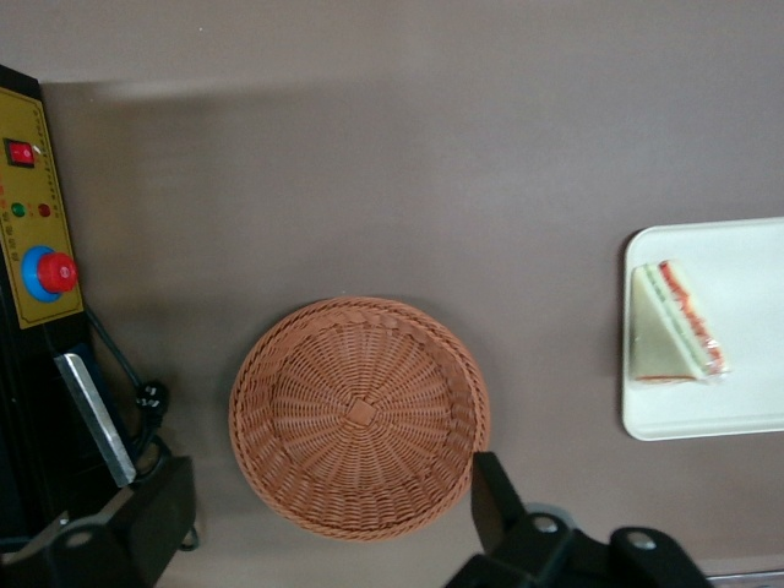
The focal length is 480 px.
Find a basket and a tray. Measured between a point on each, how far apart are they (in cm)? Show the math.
Basket: at (359, 413), depth ≈ 57.5 cm
Tray: at (735, 410), depth ≈ 59.1 cm
Gap in the image plane ≈ 46.9 cm
Depth gap = 59.1 − 57.5 = 1.6 cm
Distance = √(gap in the image plane² + depth gap²) = √(46.9² + 1.6²) = 46.9 cm
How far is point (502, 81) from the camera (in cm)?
52.1
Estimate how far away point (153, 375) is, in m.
0.57
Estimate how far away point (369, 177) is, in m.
0.54
